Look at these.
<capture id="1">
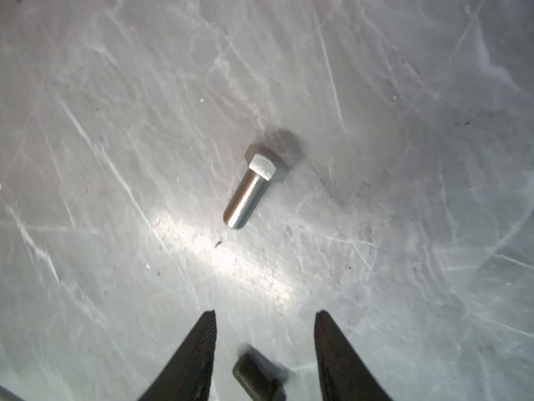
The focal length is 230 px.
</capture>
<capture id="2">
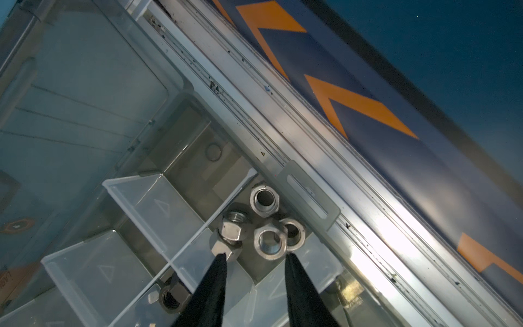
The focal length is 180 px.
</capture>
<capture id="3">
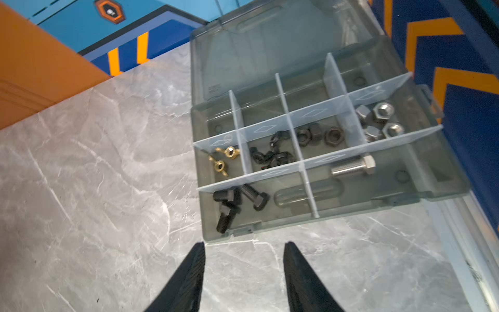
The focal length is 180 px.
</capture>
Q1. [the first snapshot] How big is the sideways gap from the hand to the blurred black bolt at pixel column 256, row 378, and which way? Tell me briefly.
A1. 0.2 in left, more or less.

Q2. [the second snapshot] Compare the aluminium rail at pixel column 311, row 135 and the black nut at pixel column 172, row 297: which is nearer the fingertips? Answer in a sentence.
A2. Pretty sure it's the black nut.

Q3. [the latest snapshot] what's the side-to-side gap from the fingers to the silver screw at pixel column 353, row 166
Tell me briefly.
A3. 5.9 in right, approximately.

